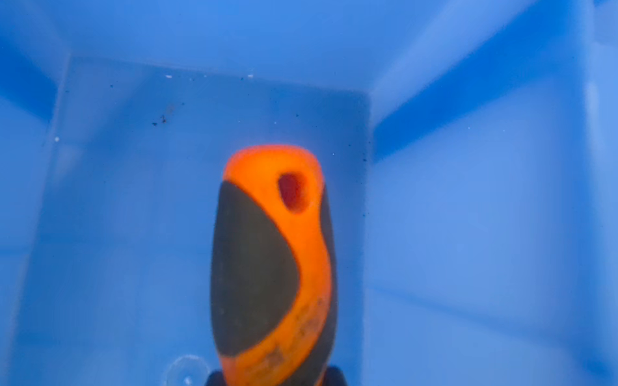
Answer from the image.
Distance of the spot at (x=1, y=331) relative to the spot at (x=541, y=254)?
A) 31 cm
B) 17 cm
Answer: B) 17 cm
Estimate the distance that separates the spot at (x=168, y=143) and the spot at (x=566, y=321).
A) 14 cm
B) 23 cm
Answer: A) 14 cm
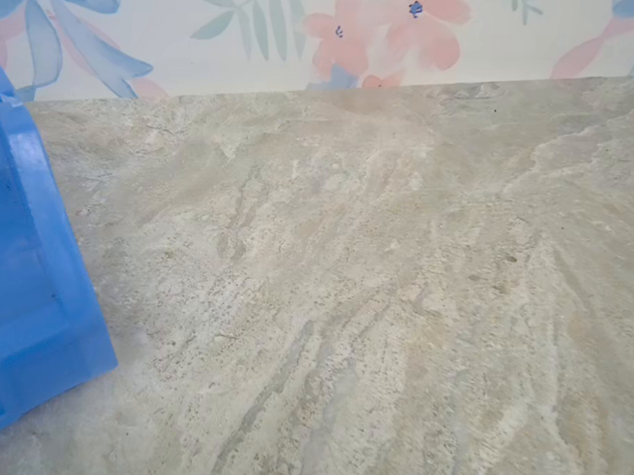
Distance of the spot at (x=308, y=84) relative to the spot at (x=64, y=358)?
A) 121 cm
B) 36 cm
C) 19 cm
D) 66 cm
Answer: B) 36 cm
Estimate the distance that separates the spot at (x=171, y=404) and the spot at (x=160, y=214).
A) 38 cm
B) 23 cm
C) 14 cm
D) 65 cm
Answer: C) 14 cm
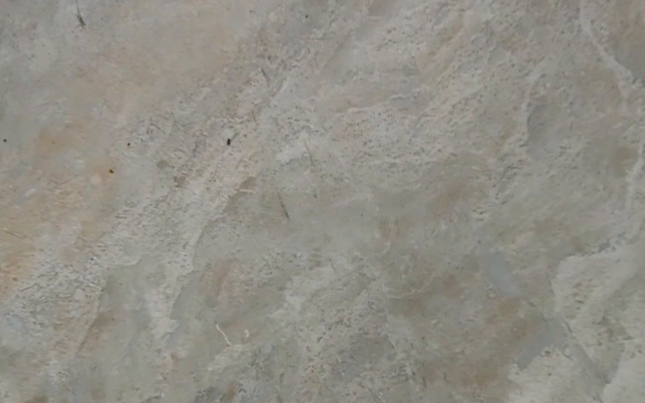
Distance of the spot at (x=320, y=206) relative to the spot at (x=591, y=54)?
A) 14 cm
B) 47 cm
C) 21 cm
D) 32 cm
Answer: A) 14 cm
Estimate the distance that separates the spot at (x=179, y=111) and the spot at (x=214, y=234).
A) 7 cm
B) 4 cm
Answer: A) 7 cm
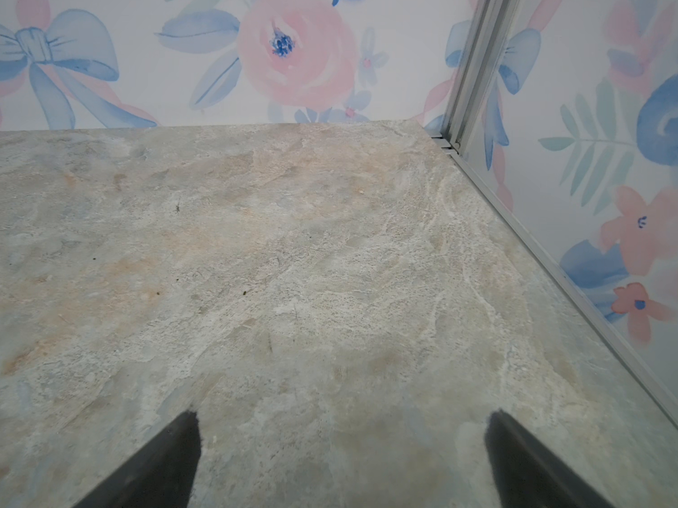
Distance of the spot at (x=145, y=492) relative to the spot at (x=218, y=472)?
A) 10 cm
B) 5 cm
C) 7 cm
D) 15 cm
Answer: A) 10 cm
Estimate the distance that separates the spot at (x=603, y=315) and the spot at (x=102, y=383).
A) 41 cm
B) 147 cm
C) 78 cm
Answer: A) 41 cm
